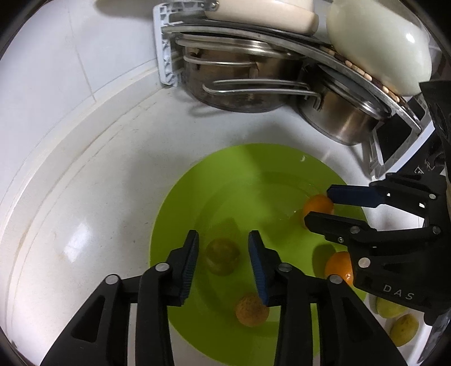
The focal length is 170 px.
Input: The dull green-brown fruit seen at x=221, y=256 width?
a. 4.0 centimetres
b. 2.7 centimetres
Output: b.
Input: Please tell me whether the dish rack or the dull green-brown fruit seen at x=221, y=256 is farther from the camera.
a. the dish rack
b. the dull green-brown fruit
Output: a.
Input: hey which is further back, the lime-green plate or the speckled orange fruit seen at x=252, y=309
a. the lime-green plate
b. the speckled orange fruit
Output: a.
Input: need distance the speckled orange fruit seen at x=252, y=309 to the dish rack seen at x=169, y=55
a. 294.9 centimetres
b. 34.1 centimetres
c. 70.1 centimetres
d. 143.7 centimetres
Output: b.
